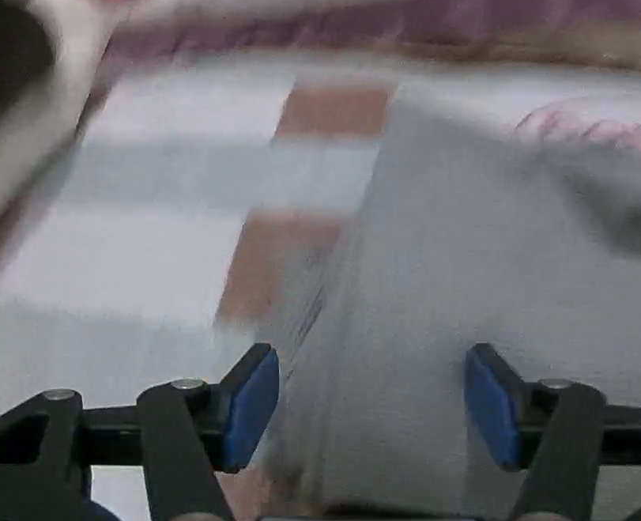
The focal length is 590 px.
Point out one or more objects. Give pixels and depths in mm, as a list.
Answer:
- checked sheet (171, 222): 305 mm

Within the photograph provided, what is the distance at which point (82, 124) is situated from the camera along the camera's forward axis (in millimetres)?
379

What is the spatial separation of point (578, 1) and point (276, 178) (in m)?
0.252

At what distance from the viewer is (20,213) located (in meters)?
0.314

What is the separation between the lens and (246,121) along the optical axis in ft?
1.217

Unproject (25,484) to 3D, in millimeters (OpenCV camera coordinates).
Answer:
(-39, 29, 67)

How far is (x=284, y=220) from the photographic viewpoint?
30.3cm

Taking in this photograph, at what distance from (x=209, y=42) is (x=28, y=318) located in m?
0.267

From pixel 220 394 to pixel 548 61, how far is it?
39.0cm

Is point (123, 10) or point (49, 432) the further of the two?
point (123, 10)

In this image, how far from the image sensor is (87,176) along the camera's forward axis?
33.6 cm

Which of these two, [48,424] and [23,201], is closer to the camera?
[48,424]

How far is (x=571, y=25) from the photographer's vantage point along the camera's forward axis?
381 millimetres

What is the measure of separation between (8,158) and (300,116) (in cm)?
18.4

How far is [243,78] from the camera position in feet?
1.352

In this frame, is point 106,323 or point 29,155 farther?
point 29,155

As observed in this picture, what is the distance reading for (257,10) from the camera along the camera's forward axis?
0.413 m

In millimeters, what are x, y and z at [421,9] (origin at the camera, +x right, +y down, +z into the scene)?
(71, -179, 397)
